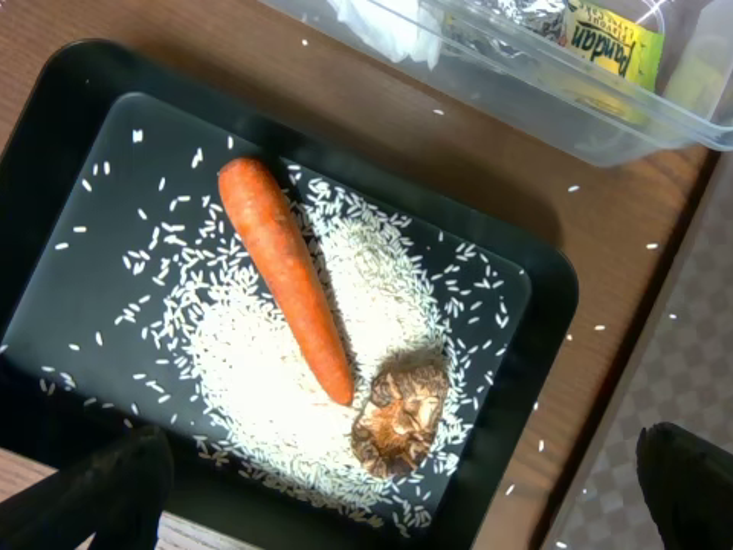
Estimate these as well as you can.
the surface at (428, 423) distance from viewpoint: 251 millimeters.
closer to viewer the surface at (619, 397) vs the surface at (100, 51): The surface at (100, 51).
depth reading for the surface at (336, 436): 272 millimeters.
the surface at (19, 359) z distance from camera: 271 millimeters.
